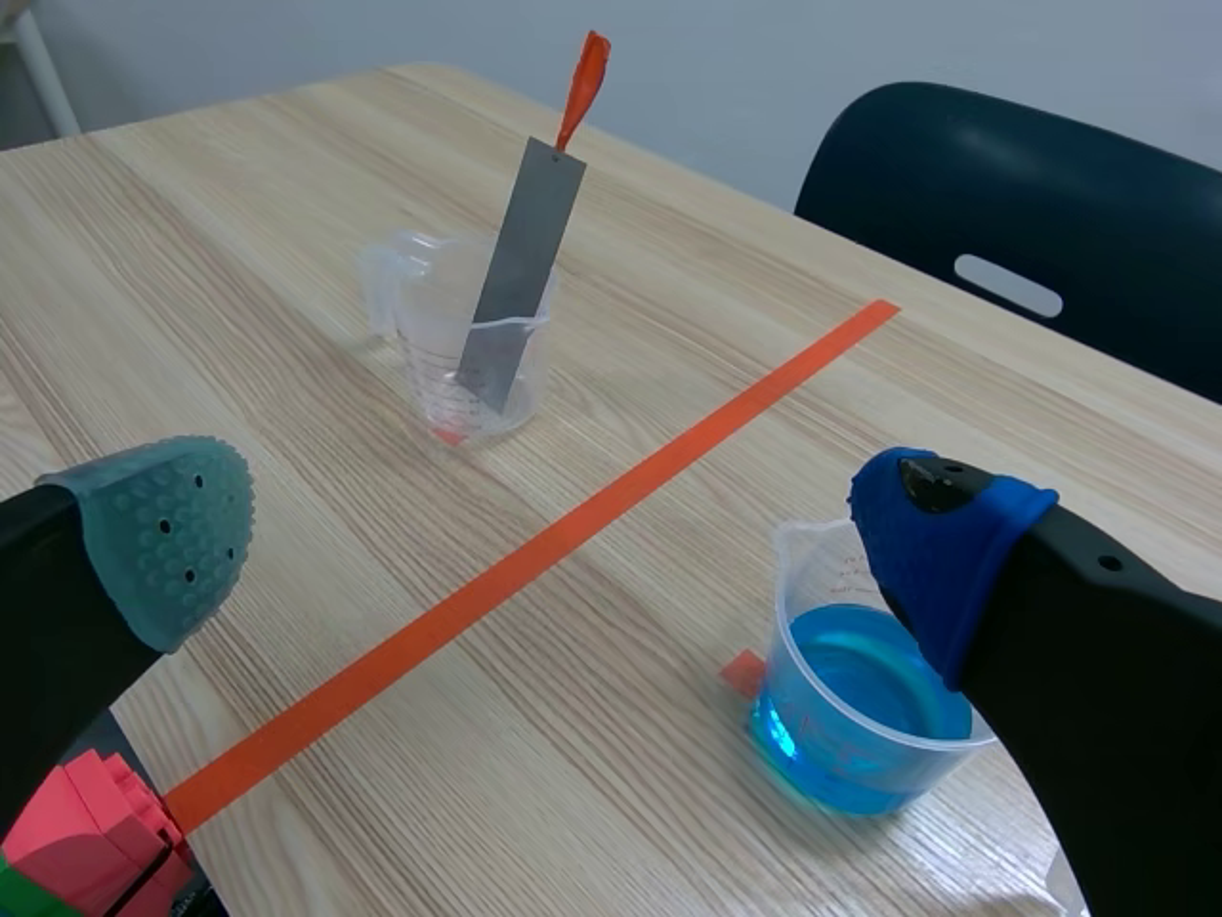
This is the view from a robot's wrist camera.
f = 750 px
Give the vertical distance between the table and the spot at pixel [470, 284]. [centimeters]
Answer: 6.1 cm.
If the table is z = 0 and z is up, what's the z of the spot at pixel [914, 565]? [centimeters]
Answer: 22.6 cm.
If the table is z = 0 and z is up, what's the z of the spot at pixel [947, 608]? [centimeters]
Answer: 22.7 cm.
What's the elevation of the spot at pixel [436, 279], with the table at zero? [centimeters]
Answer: 6.7 cm.
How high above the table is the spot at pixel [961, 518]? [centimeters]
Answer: 23.7 cm.
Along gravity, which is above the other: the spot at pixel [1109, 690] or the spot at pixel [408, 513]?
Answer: The spot at pixel [1109, 690].
